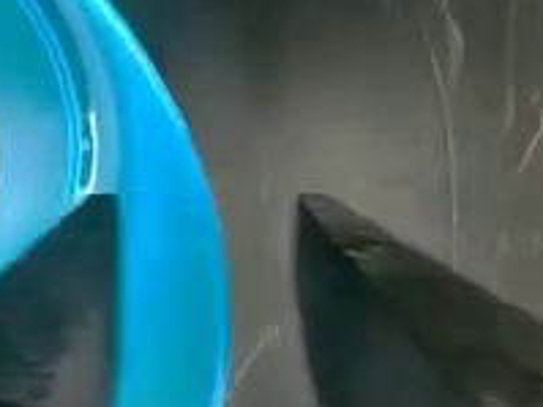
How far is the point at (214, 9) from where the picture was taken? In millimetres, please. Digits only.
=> 125
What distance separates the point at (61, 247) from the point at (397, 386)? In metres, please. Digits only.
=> 0.034
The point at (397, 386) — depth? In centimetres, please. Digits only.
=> 7.8
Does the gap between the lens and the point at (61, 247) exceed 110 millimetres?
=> No
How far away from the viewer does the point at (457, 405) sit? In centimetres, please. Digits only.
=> 6.8
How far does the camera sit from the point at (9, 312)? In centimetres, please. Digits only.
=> 7.4
